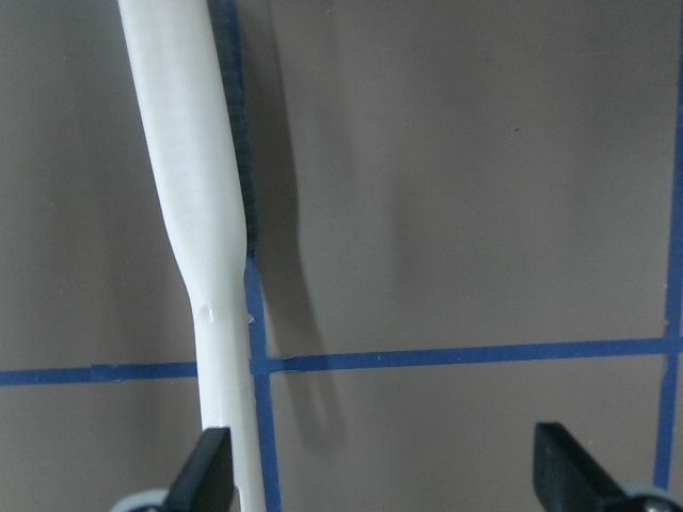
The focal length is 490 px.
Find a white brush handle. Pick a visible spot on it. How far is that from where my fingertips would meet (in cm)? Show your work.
Where the fingertips would meet: at (381, 437), depth ≈ 16.0 cm
White brush handle: at (169, 37), depth ≈ 21.3 cm
Forward = object depth − fingertip depth = 21.3 − 16.0 = 5.3 cm
Right of the fingertips ≈ -8.8 cm
Down from the fingertips ≈ -15.3 cm
Straight-line distance = √(forward² + right² + down²) = √(5.3² + (-8.8)² + (-15.3)²) = 18.4 cm
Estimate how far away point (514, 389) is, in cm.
29.7
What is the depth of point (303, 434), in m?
0.304
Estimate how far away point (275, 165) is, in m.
0.274
